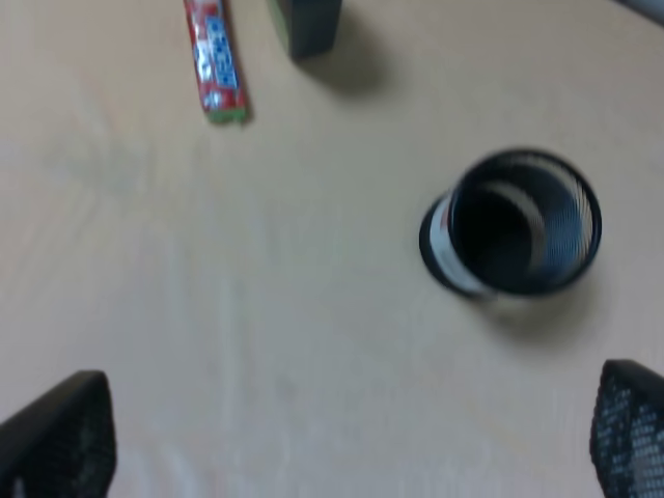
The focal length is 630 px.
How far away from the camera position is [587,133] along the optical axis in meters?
0.482

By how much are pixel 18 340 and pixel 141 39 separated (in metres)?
0.227

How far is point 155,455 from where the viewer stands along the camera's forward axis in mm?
425

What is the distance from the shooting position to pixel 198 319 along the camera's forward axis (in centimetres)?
43.9

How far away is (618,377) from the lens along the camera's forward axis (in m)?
0.103

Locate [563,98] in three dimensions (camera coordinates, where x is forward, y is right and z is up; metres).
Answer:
(0.484, 0.174, 0.115)

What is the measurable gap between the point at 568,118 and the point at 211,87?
266 mm

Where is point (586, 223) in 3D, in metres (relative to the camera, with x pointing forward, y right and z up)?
(0.378, 0.150, 0.015)

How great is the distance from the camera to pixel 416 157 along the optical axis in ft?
1.534

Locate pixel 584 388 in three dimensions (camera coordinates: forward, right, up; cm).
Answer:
(45.6, 17.9, -9.9)

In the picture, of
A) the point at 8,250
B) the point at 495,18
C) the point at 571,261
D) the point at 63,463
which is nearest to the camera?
the point at 63,463

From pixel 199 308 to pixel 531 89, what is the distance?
0.969 ft

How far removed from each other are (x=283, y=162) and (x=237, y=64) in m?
0.079

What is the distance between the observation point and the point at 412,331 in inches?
17.73

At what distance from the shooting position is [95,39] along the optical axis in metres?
0.457

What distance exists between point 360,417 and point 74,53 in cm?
32.7

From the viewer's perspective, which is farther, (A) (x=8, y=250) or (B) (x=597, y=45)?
(B) (x=597, y=45)

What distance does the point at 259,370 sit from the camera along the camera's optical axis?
0.437 m

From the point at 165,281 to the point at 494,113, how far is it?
27.1 centimetres

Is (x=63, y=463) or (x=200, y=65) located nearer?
(x=63, y=463)

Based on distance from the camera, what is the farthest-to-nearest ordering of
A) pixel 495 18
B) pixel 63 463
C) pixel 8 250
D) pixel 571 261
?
1. pixel 495 18
2. pixel 8 250
3. pixel 571 261
4. pixel 63 463

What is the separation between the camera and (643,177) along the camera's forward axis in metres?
0.481

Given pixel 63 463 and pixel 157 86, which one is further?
pixel 157 86
